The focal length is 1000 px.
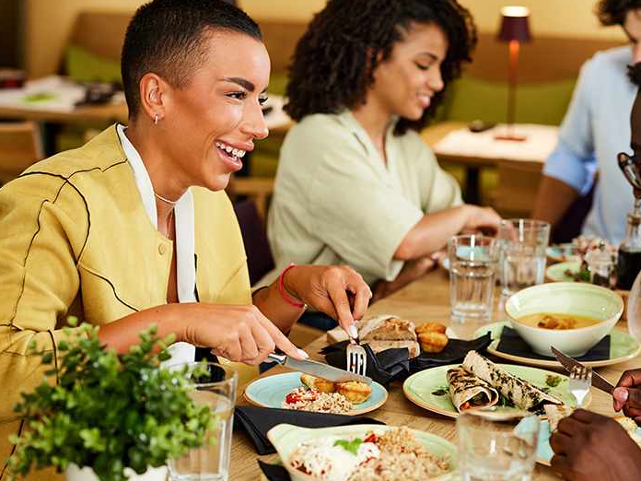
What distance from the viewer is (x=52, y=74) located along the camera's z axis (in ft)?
21.1

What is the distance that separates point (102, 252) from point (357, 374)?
44cm

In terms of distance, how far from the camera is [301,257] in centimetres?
260

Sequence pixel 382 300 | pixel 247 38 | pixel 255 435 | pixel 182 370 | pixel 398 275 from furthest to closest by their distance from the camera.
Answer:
1. pixel 398 275
2. pixel 382 300
3. pixel 247 38
4. pixel 255 435
5. pixel 182 370

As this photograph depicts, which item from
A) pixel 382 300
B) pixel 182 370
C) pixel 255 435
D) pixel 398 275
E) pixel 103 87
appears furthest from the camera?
pixel 103 87

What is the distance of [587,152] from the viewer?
320cm

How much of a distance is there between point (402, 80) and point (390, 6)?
0.66 feet

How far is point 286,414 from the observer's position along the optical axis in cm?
140

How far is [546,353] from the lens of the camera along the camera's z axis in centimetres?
174

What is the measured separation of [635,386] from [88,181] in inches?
35.8

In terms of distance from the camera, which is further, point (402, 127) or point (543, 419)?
point (402, 127)

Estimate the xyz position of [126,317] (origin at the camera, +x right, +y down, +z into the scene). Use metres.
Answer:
(-0.28, 0.11, 1.46)

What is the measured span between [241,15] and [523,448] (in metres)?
0.94

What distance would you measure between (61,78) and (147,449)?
484 centimetres

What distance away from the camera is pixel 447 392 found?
156 centimetres

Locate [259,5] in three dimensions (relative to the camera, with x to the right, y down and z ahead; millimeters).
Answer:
(-370, -1423, 5999)

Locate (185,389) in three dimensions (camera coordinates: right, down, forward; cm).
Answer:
(-15, 16, 110)

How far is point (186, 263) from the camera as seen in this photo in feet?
5.83

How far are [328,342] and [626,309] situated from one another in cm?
64

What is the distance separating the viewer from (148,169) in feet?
5.58

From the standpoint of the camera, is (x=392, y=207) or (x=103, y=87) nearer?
(x=392, y=207)

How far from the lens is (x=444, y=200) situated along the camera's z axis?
114 inches

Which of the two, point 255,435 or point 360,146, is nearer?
point 255,435
